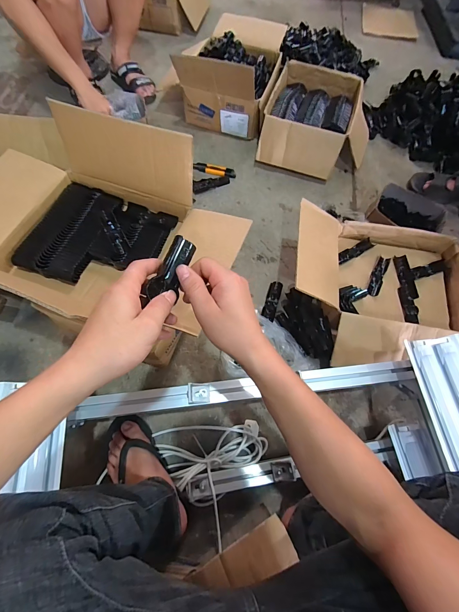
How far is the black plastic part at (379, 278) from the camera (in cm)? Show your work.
Edges: (384, 257), (370, 296)
Actual span ~ 10.8 cm
Span in pixels = sqrt((384 - 370)**2 + (296 - 257)**2) = 41 px
Focal length ~ 290 px
Depth = focal length * actual span / span in pixels = 290 * 10.8 / 41 = 76.4 cm
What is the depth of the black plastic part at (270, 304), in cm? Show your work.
Edges: (278, 281), (267, 319)
Actual span ~ 10.9 cm
Span in pixels = sqrt((278 - 267)**2 + (319 - 281)**2) = 40 px
Depth = focal length * actual span / span in pixels = 290 * 10.9 / 40 = 79.0 cm
